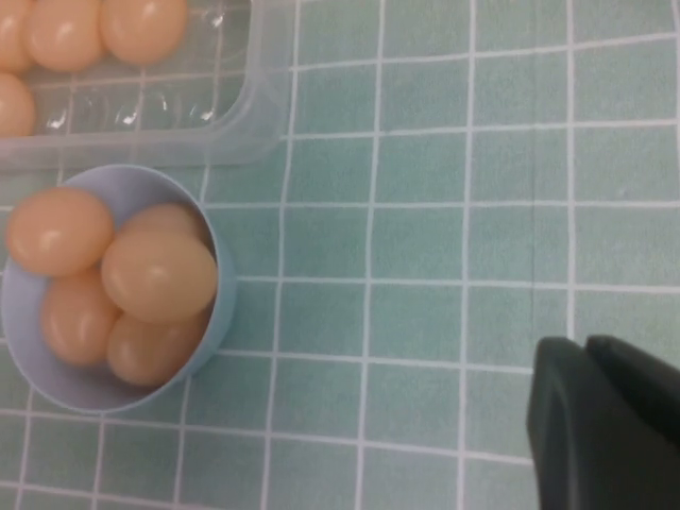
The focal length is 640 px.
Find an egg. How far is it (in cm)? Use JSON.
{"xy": [60, 231], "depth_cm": 30.0}
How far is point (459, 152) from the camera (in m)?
0.32
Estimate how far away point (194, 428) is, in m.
0.34
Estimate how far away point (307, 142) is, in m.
0.34
